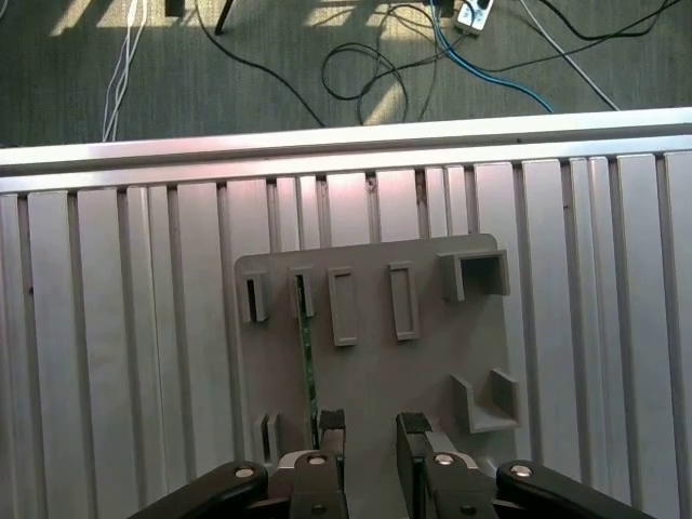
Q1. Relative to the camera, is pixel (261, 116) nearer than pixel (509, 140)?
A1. No

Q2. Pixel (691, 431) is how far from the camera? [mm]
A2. 344 mm

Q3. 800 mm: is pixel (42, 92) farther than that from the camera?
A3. Yes

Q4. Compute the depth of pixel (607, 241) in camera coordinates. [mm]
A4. 346 mm

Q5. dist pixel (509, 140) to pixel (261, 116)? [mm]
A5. 955 mm

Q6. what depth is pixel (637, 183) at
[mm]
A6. 347 mm

